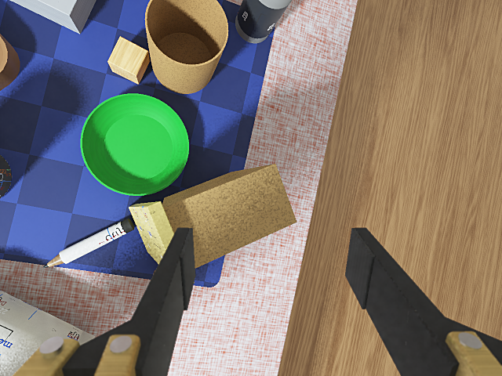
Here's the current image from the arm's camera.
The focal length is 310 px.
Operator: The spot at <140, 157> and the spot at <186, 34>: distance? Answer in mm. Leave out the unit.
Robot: 172
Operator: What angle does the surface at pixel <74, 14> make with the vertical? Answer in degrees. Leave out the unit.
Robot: 0
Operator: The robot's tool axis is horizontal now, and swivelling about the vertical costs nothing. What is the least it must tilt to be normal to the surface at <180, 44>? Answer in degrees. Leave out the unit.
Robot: 90
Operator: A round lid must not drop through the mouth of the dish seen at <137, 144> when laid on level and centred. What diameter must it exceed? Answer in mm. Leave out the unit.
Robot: 117
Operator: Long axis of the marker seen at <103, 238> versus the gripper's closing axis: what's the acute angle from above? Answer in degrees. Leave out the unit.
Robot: 27
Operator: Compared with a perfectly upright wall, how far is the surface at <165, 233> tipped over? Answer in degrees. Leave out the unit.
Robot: 79
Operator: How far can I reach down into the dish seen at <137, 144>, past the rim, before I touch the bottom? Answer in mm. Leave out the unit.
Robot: 26
